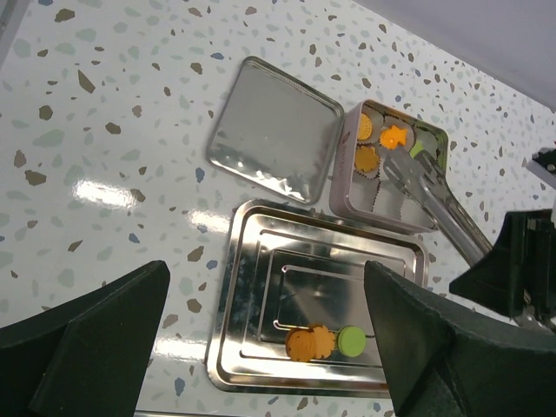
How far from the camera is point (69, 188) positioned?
405 mm

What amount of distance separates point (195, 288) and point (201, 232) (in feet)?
0.244

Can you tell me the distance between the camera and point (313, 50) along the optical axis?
22.29 inches

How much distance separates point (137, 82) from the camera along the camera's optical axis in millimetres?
452

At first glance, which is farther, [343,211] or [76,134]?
[343,211]

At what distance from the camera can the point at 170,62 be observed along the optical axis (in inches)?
18.59

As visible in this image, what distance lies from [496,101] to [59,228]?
840 mm

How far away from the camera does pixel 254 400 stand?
451 millimetres

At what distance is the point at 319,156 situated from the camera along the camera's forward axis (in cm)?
54.1

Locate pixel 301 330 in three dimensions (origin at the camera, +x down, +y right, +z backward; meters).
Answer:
(0.172, 0.025, -0.486)

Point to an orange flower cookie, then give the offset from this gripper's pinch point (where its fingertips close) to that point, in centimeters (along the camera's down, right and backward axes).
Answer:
[394,136], offset (-15.1, 19.8, -42.8)

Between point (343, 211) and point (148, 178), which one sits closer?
point (148, 178)

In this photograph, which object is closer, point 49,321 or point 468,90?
point 49,321

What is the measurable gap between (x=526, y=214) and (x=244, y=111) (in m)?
0.374

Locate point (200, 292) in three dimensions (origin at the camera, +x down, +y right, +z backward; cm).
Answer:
(10.7, -11.0, -44.5)

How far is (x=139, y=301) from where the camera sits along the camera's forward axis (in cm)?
11.7

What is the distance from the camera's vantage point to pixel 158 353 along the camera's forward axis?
0.416m

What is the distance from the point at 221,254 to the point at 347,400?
0.949 ft
